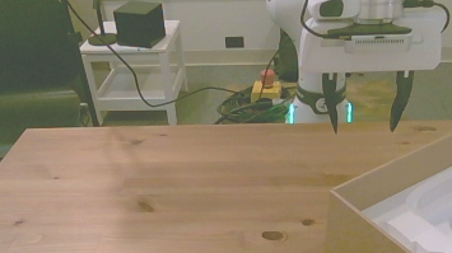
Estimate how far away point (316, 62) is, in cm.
71.3
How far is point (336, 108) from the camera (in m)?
0.753
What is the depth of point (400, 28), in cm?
68.5
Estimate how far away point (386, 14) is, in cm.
65.3
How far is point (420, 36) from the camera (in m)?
0.692
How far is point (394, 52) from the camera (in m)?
0.701
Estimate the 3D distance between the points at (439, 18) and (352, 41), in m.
0.124
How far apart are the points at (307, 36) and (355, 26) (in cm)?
6.8
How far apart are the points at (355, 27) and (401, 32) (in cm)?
6.4
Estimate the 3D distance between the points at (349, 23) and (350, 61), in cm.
5.7
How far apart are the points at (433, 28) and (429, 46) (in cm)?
2.5
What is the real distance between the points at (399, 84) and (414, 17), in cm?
9.8
